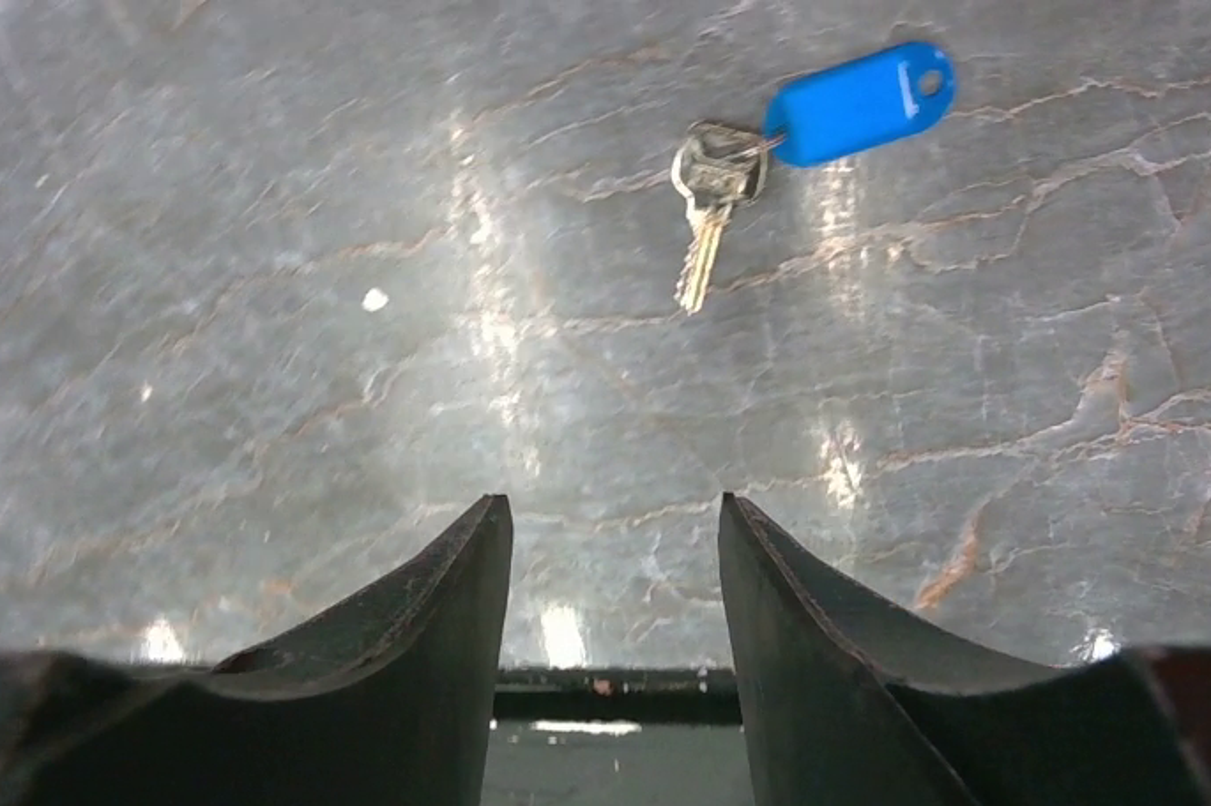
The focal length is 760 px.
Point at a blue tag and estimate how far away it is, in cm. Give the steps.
Location: (868, 101)
Opposite edges: (768, 136), (953, 73)
Span in the image = sqrt((953 - 768)**2 + (136 - 73)**2) = 195 px
Physical span ~ 4.9 cm
Depth = focal length * physical span / span in the image = 760 * 4.9 / 195 = 19.1 cm
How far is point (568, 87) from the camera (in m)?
0.208
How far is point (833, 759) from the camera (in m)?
0.072
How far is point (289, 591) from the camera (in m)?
0.298
